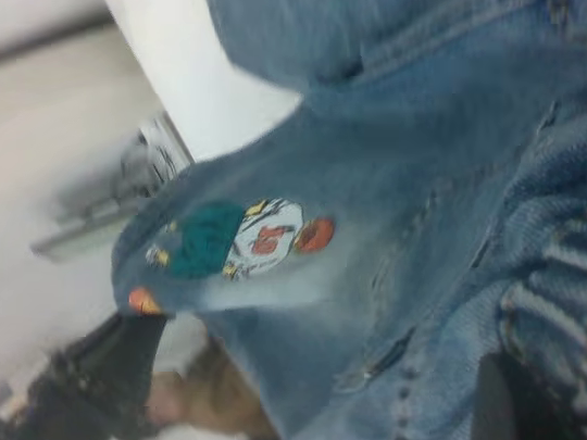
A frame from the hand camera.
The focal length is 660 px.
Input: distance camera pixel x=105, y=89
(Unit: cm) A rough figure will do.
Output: 107
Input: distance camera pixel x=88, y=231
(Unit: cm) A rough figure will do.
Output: 137
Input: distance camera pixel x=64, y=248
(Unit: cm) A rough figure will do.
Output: 136
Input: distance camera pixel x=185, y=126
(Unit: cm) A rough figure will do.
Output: 94
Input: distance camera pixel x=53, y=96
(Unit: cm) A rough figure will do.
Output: 103
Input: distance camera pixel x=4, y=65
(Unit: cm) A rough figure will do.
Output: 101
